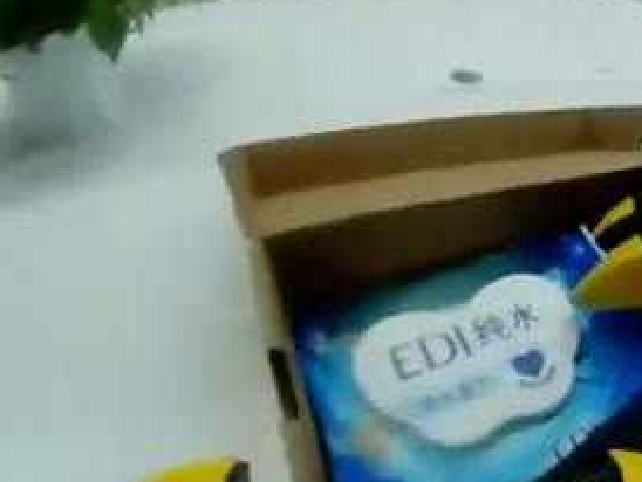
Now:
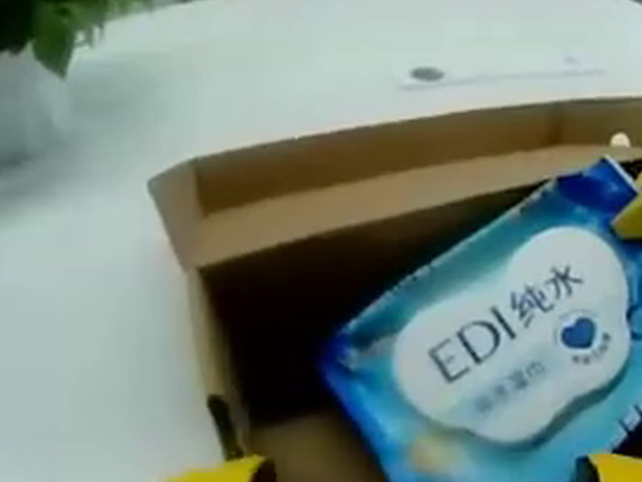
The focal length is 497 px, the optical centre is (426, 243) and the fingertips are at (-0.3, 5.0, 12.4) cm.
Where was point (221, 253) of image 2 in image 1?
[283, 225]
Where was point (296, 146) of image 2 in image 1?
[346, 136]
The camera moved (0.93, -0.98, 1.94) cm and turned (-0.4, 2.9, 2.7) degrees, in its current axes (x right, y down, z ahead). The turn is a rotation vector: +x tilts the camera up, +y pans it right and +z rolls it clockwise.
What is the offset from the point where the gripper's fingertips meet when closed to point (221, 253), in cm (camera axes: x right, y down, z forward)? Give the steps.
Match in image 1: (283, 225)
Lens distortion: too large to triangulate
Depth by eye ≈ 19.1 cm
Right of the camera ≈ -8.4 cm
Down from the camera ≈ 0.4 cm
Offset = (right, down, depth) − fingertips = (-8.4, 0.4, 19.1) − (-0.3, 5.0, 12.4) = (-8.1, -4.6, 6.7) cm
Is that point where the fingertips would close? no
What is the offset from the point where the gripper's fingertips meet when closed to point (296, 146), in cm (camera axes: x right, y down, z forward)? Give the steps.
Match in image 1: (346, 136)
Lens distortion: too large to triangulate
Depth by eye ≈ 33.4 cm
Right of the camera ≈ -9.1 cm
Down from the camera ≈ -6.8 cm
Offset = (right, down, depth) − fingertips = (-9.1, -6.8, 33.4) − (-0.3, 5.0, 12.4) = (-8.8, -11.8, 21.0) cm
Is that point where the fingertips would close? no
